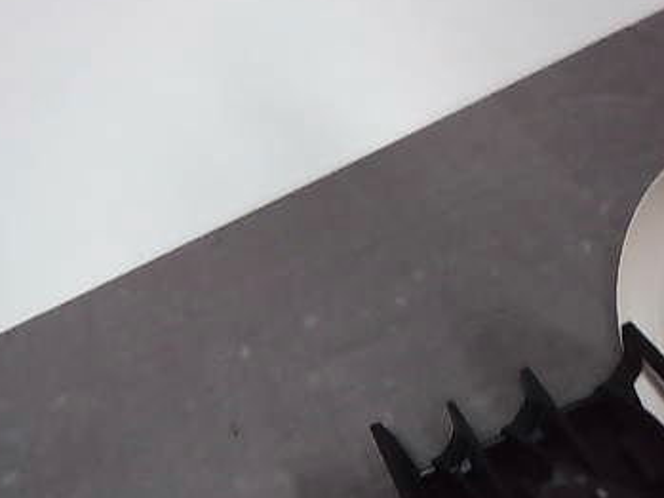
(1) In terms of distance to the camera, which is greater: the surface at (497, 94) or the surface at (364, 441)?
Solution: surface at (497, 94)
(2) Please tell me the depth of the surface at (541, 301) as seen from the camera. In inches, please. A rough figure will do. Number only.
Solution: 28
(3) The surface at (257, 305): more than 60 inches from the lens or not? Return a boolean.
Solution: False
